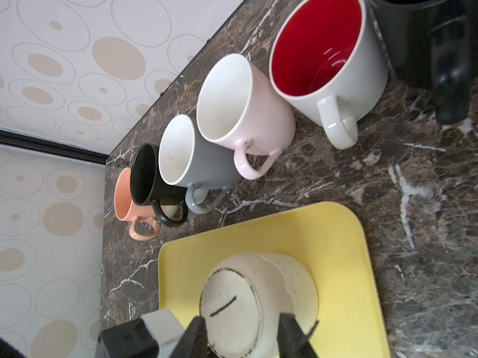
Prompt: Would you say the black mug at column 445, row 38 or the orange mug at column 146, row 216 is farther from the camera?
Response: orange mug

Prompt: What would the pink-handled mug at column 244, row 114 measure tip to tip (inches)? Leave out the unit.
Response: 4.5

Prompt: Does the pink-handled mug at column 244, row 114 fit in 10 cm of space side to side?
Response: Yes.

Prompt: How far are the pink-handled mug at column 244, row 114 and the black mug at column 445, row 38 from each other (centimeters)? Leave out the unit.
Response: 13.5

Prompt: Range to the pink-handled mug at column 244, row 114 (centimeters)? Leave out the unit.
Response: 20.0

